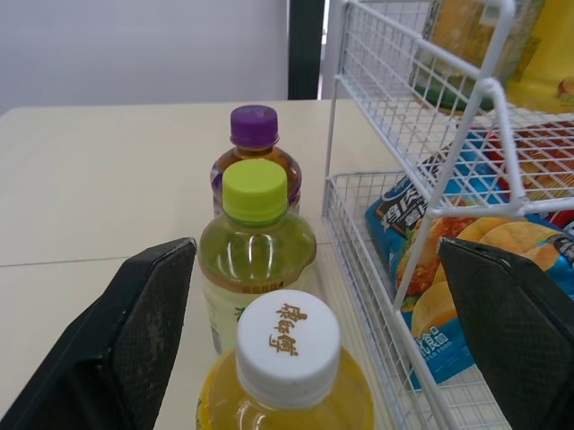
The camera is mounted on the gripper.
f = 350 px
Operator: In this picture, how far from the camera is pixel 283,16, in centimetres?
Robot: It's about 70.7 centimetres away.
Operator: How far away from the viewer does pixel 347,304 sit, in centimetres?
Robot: I'd estimate 29.5 centimetres.
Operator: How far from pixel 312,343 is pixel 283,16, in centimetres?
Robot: Close to 75.2 centimetres.
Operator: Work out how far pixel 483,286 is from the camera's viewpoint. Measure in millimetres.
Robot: Somewhere near 80 millimetres.
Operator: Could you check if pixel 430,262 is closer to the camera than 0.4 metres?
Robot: Yes
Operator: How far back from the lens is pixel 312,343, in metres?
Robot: About 0.095 metres.
